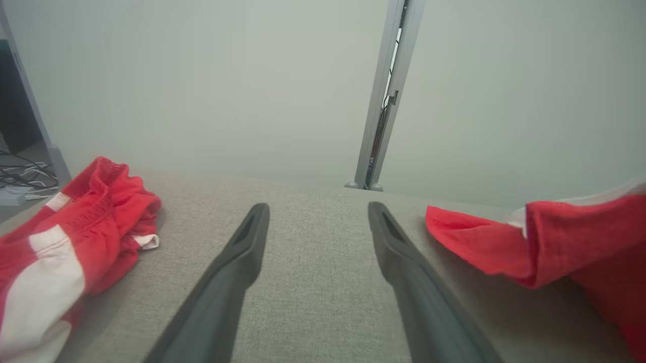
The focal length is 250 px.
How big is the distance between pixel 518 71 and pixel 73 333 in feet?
2.693

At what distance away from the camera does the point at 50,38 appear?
1.877 ft

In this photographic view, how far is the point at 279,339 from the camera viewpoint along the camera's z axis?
18.3cm

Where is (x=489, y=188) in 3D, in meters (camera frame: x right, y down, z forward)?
(0.478, -0.011, 0.693)

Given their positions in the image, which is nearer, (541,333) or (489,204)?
(541,333)

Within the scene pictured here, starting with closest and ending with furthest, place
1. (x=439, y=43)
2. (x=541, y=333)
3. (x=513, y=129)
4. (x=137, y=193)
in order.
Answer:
(x=541, y=333)
(x=137, y=193)
(x=439, y=43)
(x=513, y=129)

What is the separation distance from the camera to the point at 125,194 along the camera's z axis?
25.6 cm

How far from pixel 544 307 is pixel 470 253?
0.081 metres

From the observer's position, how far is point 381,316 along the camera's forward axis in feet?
0.676

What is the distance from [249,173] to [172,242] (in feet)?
1.585

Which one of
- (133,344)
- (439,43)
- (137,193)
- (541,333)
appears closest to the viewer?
(133,344)

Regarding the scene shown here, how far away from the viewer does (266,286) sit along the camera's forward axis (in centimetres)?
22.1

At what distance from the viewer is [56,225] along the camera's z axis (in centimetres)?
17.9

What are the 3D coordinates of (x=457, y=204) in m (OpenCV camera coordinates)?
(0.239, 0.021, 0.433)

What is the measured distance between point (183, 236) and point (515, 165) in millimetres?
781

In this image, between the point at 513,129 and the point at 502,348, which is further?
the point at 513,129

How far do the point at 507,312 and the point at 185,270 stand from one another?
0.298 m

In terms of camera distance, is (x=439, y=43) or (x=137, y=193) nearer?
(x=137, y=193)

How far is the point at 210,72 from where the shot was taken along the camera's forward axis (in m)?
0.594

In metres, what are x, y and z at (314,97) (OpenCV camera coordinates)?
(-0.018, -0.233, 0.605)

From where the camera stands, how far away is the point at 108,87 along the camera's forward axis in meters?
0.630

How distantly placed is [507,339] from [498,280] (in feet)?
0.229

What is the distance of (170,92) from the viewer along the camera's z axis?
0.624 metres
